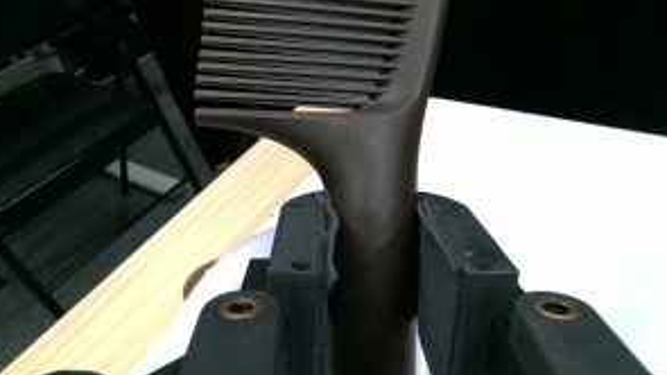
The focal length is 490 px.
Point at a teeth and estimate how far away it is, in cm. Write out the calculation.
Pixel: (306, 21)
Edge pixels: (202, 36), (405, 36)
Span in pixels = 405 - 202 = 203 px
Actual span ~ 4.2 cm
Distance from the camera = focal length * actual span / span in pixels = 490 * 4.2 / 203 = 10.1 cm
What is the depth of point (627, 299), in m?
0.274
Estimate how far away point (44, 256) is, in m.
1.319
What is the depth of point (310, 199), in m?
0.104
